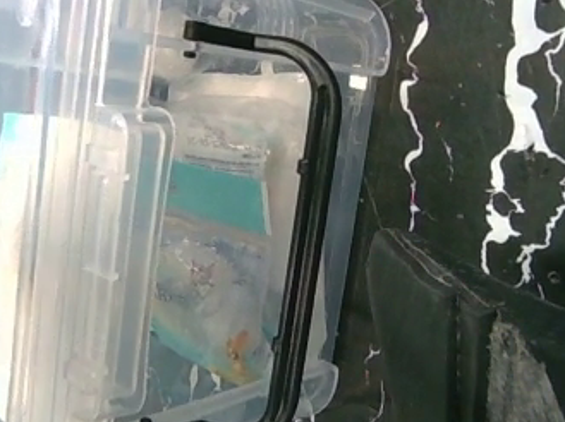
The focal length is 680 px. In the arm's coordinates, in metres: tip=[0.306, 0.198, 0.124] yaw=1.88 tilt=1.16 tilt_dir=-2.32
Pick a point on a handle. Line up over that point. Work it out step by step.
Handle: pixel (325, 115)
Where the gripper would land: (280, 233)
Offset right in the picture ≈ 0.016 m
Offset up in the picture ≈ 0.030 m
Picture right, in the arm's axes = (cos(yaw), sin(yaw)) = (cos(1.88), sin(1.88)) = (-0.304, 0.953)
Picture up, in the arm's axes = (-sin(yaw), cos(yaw)) = (-0.953, -0.304)
Move = offset right · picture right + offset up · picture up = 0.016 · (-0.304, 0.953) + 0.030 · (-0.953, -0.304) = (-0.033, 0.006) m
New position = tip + move = (0.306, 0.198) + (-0.033, 0.006) = (0.273, 0.204) m
Length of the move = √((-0.033)² + 0.006²) = 0.034 m
Lined up already (within 0.02 m)? 0.034 ≥ 0.02, so no
